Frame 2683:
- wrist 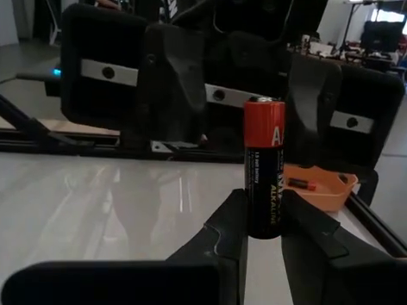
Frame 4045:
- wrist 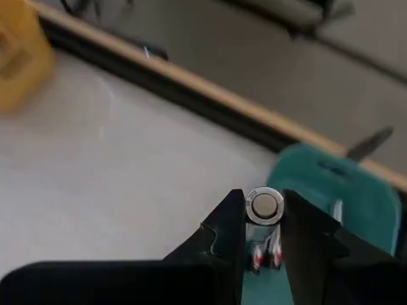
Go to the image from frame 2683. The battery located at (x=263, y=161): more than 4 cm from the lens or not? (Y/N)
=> Y
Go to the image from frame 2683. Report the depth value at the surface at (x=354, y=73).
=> I'd say 14.6 cm.
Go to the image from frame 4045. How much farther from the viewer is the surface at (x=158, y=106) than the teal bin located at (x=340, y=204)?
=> The surface at (x=158, y=106) is farther by 5.3 cm.
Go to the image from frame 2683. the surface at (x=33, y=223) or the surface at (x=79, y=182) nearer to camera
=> The surface at (x=33, y=223) is closer to the camera.
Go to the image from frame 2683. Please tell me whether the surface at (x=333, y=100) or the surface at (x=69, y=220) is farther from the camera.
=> I think the surface at (x=69, y=220).
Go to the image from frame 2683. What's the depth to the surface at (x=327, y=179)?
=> The depth is 47.5 cm.
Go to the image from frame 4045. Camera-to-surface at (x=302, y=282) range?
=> Depth: 7.6 cm.
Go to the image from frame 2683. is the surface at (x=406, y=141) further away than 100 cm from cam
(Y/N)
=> Y
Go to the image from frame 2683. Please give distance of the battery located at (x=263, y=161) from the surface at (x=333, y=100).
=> 7.3 cm
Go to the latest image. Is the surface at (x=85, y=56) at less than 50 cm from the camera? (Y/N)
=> Y
